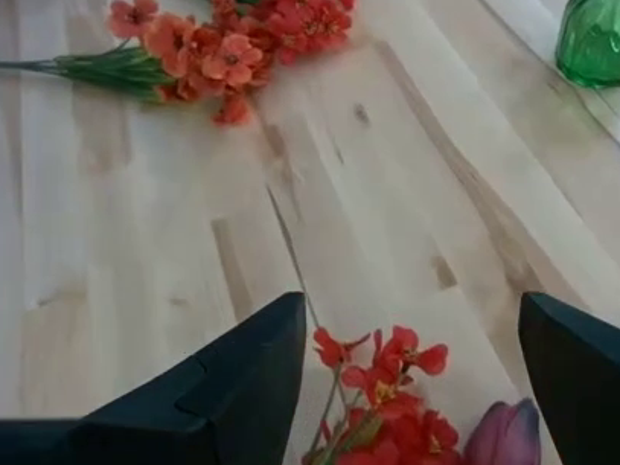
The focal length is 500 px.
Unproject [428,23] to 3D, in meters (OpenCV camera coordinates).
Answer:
(0.100, -0.175, 0.404)

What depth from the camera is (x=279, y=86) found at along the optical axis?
0.40 metres

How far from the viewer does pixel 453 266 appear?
11.49 inches

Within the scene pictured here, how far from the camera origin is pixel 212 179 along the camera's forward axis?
0.37 metres

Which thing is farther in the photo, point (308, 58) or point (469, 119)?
point (308, 58)

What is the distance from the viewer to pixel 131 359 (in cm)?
31.2

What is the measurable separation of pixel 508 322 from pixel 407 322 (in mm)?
57

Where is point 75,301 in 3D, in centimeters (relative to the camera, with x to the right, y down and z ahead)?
(-15.0, 4.5, 34.2)

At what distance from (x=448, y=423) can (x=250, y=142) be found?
24.1 centimetres

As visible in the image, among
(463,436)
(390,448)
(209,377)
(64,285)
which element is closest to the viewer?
(209,377)

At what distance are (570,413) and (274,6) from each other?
0.39 m

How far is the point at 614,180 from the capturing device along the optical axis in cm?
29.3

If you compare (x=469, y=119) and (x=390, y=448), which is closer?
(x=390, y=448)

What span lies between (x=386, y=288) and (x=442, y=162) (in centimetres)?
10.0

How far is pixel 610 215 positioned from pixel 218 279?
0.817 feet

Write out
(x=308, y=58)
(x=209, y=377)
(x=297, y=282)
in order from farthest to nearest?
(x=308, y=58) → (x=297, y=282) → (x=209, y=377)

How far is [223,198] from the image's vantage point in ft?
1.17

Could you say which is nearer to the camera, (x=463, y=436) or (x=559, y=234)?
(x=463, y=436)

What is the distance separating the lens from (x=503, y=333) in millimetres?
264

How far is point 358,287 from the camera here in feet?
0.98

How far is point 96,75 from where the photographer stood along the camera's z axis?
1.428ft

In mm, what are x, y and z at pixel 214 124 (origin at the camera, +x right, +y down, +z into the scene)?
(-73, -84, 397)

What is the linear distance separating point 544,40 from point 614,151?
117 millimetres
